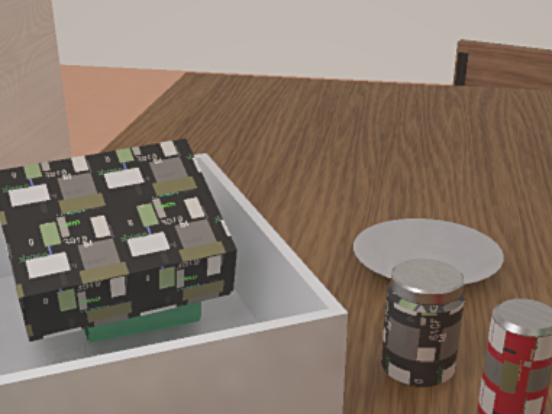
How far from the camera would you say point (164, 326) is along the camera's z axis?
31.75 inches

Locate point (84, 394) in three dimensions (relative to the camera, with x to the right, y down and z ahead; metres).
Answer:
(-0.141, 0.138, 0.575)

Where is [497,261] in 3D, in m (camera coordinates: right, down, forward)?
(0.263, 0.065, 0.931)

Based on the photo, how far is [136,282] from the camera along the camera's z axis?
0.71 metres

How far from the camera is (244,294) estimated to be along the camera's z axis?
871 millimetres

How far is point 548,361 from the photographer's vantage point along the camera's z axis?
60.0cm

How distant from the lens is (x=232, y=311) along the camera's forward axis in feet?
2.82

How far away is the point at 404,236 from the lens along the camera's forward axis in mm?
1016

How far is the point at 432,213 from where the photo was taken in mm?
1107

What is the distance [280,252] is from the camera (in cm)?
73.6

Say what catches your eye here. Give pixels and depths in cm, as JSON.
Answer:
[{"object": "can", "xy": [516, 379], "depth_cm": 60.4}, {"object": "jar", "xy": [422, 322], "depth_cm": 70.3}, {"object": "plate", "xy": [428, 243], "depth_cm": 100.9}]
